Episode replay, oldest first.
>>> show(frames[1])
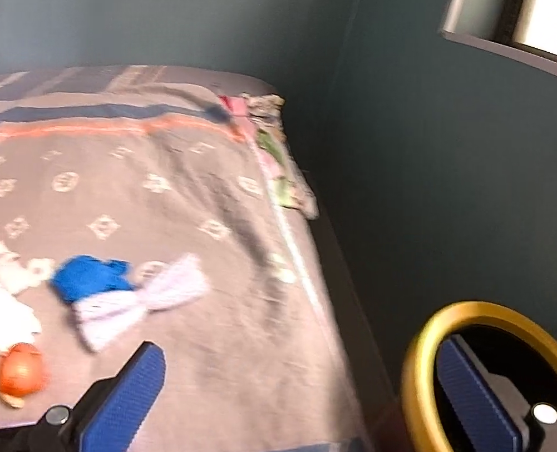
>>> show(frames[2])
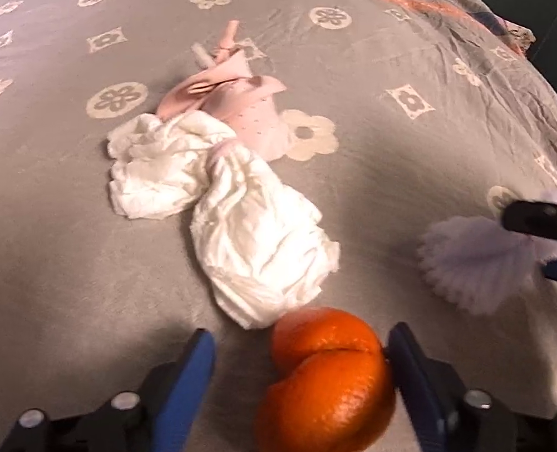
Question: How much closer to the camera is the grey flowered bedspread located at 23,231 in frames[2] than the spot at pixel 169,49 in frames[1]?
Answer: 1282 mm.

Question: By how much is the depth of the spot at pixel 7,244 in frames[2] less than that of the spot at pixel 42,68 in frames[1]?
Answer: 1187 mm.

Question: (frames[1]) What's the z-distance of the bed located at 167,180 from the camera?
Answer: Around 534 mm.

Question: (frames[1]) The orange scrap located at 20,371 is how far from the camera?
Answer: Around 214 mm.

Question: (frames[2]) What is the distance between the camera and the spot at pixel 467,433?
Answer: Around 59 mm.

